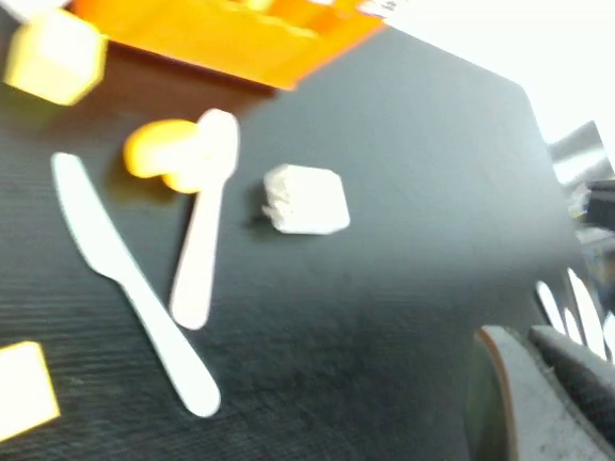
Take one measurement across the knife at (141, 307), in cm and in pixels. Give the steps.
Actual size ≈ 18.6 cm
Edges: (51, 158), (207, 415)
Apparent size = √((207 - 51)² + (415 - 158)²) = 301 px
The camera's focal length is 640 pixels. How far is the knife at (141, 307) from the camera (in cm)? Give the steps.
Distance = focal length · actual size / apparent size = 640 · 18.6 / 301 = 39.5 cm
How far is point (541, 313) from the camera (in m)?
0.762
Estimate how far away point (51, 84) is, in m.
0.395
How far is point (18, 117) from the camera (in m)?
0.390
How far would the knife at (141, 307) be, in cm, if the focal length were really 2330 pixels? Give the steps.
Distance = focal length · actual size / apparent size = 2330 · 18.6 / 301 = 144.0 cm
